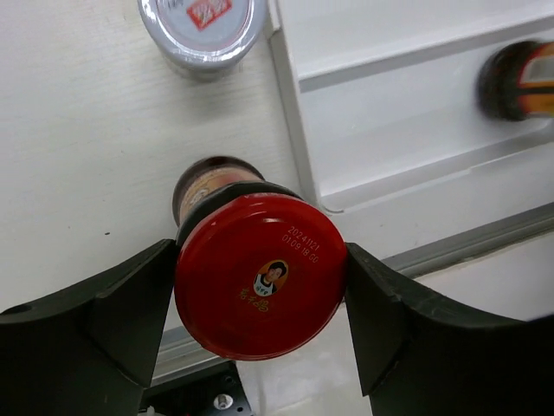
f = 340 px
From where this photo was taken, how far away is the red-capped jar at pixel [260, 276]? Say it as you would aloud.
twelve centimetres

Estimate the camera's range to the printed lid at pixel [203, 26]. Say it as you would aloud.
sixteen centimetres

Compared with the spot at [92, 146], is the spot at [348, 353] closer to the camera? Write 1 for yes and 0 for no.
0

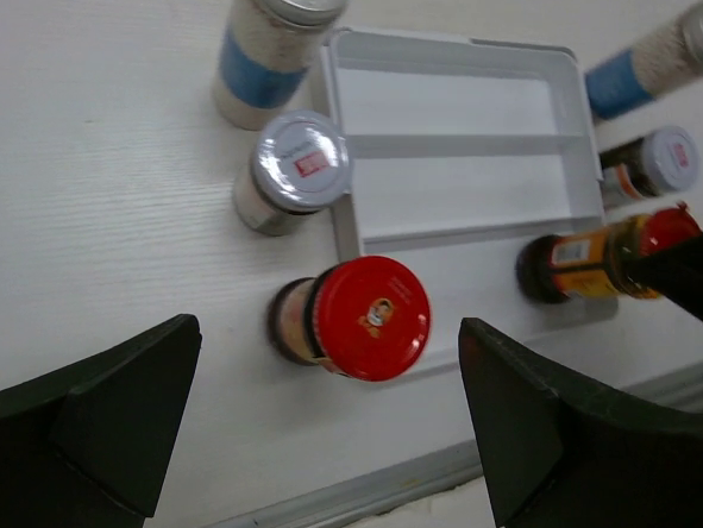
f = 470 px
From where this photo was taken, how far away is the white-lidded bottle at pixel [661, 163]? Say it as you would aloud.
forty-one centimetres

Estimate the camera's range to the spot at [251, 56]. Say it as you would aloud.
twenty-eight centimetres

Compared with the spot at [548, 27], is the spot at [696, 14] closer to the camera? Write 1 for yes and 0 for no.
1

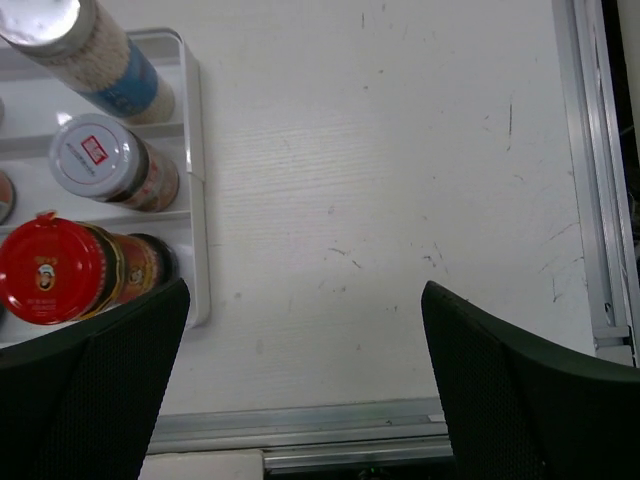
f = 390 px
From where this photo was taken, how far away is the metal rail at pixel [400, 430]? Say it as you would aloud.
thirty-seven centimetres

Estimate the camera's range to the spot at [355, 242]. Say it as you would aloud.
thirty-seven centimetres

Compared with the spot at [295, 253], is the spot at [147, 279] closer to the camera? Write 1 for yes and 0 for no.
1

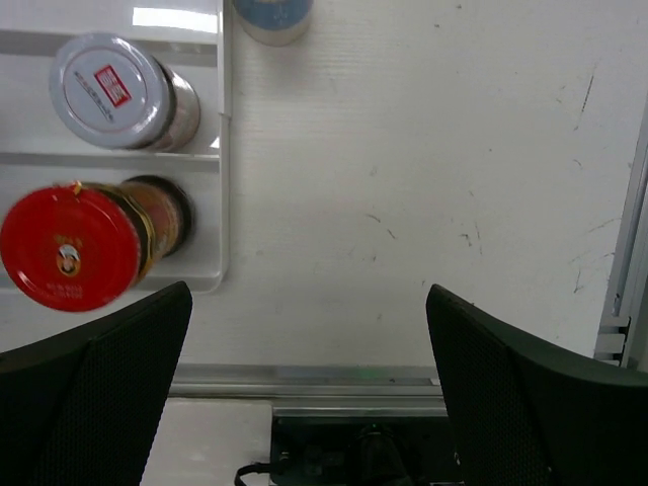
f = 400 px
From where this photo was taken, how far away is the spot at [441, 312]? Say it as you would aloud.
thirteen centimetres

Estimate the camera's range to the spot at [469, 286]. Say it as you would aloud.
thirty-six centimetres

